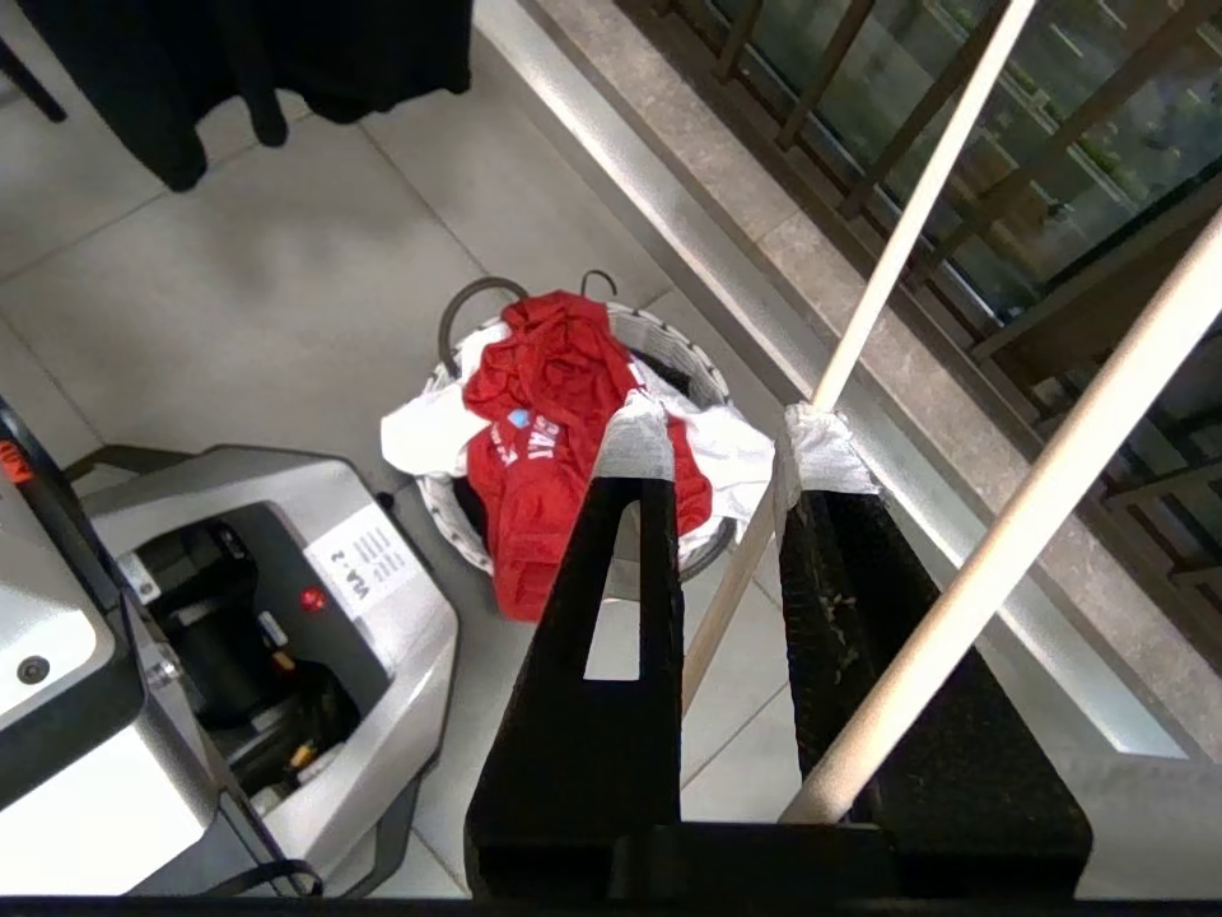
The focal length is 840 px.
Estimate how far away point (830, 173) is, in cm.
110.8
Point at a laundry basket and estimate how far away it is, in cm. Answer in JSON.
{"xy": [647, 335], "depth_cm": 102.6}
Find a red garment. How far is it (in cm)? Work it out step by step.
Position in the image: (551, 383)
Edge pixels: (486, 538), (587, 300)
Size in pixels = √((587 - 486)² + (538 - 300)²) = 259 px
True size ≈ 29.2 cm
Distance from the camera = focal length · true size / size in pixels = 840 · 29.2 / 259 = 94.7 cm
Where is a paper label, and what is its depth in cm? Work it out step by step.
Position in the image: (359, 555)
Edge pixels: (339, 525), (388, 595)
Size in pixels = √((388 - 339)² + (595 - 525)²) = 85 px
True size ≈ 9.9 cm
Distance from the camera = focal length · true size / size in pixels = 840 · 9.9 / 85 = 97.8 cm
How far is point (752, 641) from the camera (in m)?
1.258
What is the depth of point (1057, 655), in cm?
121.4
